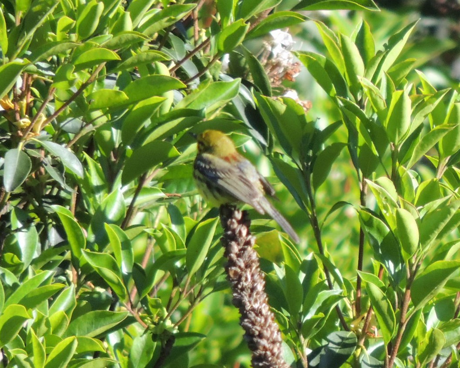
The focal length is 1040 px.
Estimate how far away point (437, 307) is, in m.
0.75
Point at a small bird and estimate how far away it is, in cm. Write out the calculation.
Location: (233, 178)
Edge pixels: (196, 140), (299, 240)
Size in pixels = sqrt((299 - 196)^2 + (240 - 140)^2) = 144 px
Physical size ≈ 12.9 cm
Depth = focal length * physical size / size in pixels = 1040 * 12.9 / 144 = 93.2 cm
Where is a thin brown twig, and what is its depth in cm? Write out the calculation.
Location: (75, 93)
Edge pixels: (45, 125), (105, 61)
Size in pixels = sqrt((105 - 45)^2 + (125 - 61)^2) = 88 px
Physical size ≈ 6.0 cm
Depth = focal length * physical size / size in pixels = 1040 * 6.0 / 88 = 70.9 cm
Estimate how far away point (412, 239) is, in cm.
68.2
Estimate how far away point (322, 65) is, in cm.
76.5
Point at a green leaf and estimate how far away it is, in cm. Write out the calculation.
Location: (211, 96)
Edge pixels: (174, 108), (239, 86)
Size in pixels = sqrt((239 - 174)^2 + (108 - 86)^2) = 69 px
Physical size ≈ 4.9 cm
Depth = focal length * physical size / size in pixels = 1040 * 4.9 / 69 = 73.9 cm
